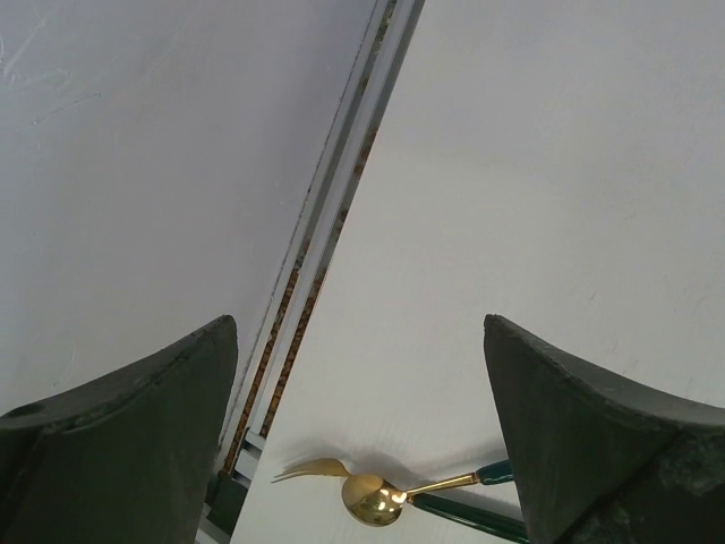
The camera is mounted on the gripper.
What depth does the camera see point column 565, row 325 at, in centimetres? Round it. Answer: 28
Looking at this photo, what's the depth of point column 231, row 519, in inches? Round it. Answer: 15
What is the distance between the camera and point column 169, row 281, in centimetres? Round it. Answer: 30
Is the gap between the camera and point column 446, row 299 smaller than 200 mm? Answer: No
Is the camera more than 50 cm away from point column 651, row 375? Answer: No
